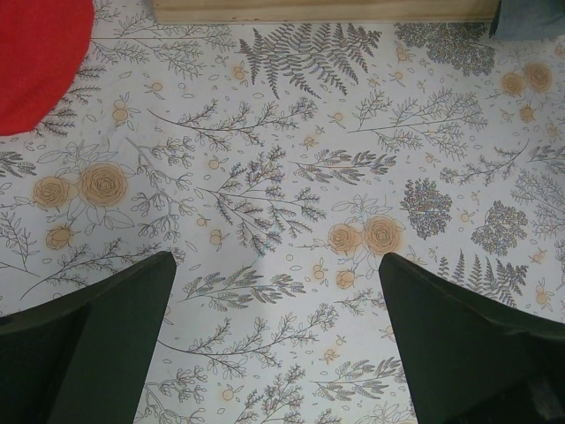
How much farther forward along the gripper's axis is the red cloth @ (x=44, y=33) than the fingertips?
a. 45.7 centimetres
b. 21.2 centimetres
Answer: b
Which way to the red cloth @ (x=44, y=33) from the tool tip, left or right?
a. left
b. right
Answer: a
